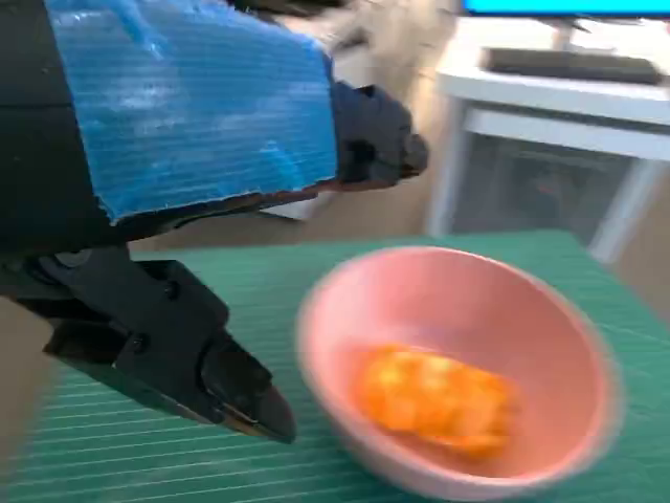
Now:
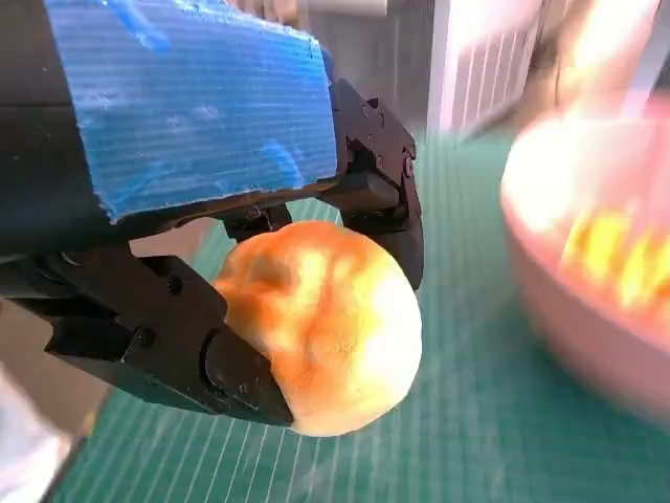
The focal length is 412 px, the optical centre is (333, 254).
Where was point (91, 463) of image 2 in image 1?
out of view
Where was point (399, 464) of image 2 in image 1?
out of view
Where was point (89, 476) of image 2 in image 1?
out of view
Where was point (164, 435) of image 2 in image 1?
out of view
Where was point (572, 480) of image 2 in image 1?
out of view
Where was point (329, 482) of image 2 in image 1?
out of view
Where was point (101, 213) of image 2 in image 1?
on the gripper
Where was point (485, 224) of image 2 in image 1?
hidden
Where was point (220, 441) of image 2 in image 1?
out of view
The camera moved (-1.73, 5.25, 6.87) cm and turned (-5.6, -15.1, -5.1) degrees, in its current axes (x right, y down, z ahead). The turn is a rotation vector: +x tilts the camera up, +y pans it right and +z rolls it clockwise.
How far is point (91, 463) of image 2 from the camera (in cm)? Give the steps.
Same point in image 1: out of view, so can't triangulate
Depth by eye ~ 21.6 cm
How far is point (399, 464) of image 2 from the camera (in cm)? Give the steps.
Same point in image 1: out of view, so can't triangulate
Depth by eye ~ 20.6 cm
